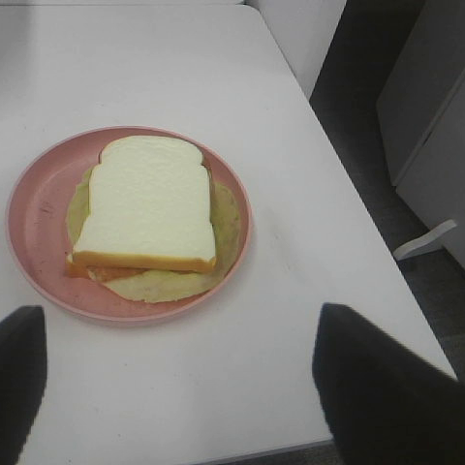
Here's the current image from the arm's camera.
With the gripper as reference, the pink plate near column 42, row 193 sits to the left.
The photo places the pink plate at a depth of 0.437 meters.
